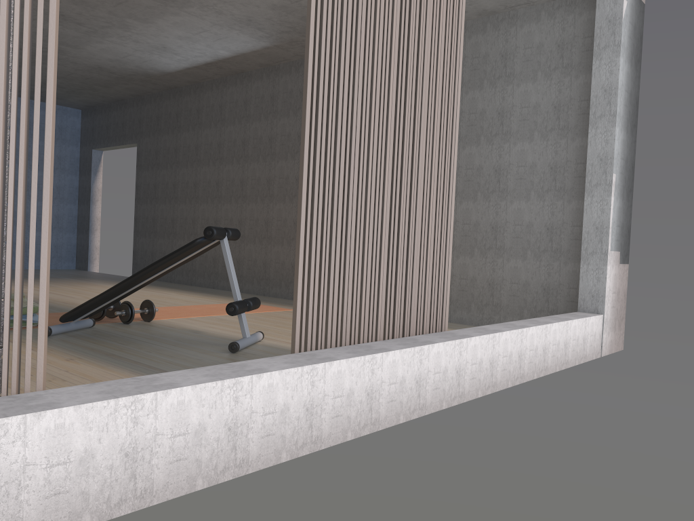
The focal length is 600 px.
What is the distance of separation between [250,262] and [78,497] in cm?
601

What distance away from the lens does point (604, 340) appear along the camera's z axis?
4.39 m

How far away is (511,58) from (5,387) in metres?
4.80

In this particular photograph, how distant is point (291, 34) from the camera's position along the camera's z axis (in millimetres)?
6093

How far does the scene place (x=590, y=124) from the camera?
4.44 meters

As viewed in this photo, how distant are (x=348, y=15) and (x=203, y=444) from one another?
1717 millimetres

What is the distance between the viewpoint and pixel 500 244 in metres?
5.24

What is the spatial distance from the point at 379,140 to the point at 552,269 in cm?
286

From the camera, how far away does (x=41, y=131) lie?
994cm

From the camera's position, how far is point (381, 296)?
2702mm

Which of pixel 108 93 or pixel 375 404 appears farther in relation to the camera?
pixel 108 93

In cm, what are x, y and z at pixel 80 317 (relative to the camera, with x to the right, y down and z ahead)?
(-176, 38, 399)

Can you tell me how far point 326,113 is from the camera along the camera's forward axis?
2352 millimetres

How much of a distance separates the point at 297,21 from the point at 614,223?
3401mm

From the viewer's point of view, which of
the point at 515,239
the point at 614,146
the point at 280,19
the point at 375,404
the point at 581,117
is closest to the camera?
the point at 375,404

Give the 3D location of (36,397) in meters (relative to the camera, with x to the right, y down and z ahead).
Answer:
(-0.78, 0.34, 1.50)

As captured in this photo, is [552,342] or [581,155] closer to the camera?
[552,342]

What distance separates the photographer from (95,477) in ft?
4.92

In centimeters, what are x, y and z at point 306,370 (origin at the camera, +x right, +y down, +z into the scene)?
(-14, 38, 205)

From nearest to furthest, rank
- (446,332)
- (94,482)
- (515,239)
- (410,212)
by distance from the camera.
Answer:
(94,482) < (410,212) < (446,332) < (515,239)

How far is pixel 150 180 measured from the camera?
352 inches

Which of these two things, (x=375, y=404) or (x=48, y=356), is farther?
(x=48, y=356)

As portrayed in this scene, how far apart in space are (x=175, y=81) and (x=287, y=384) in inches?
280
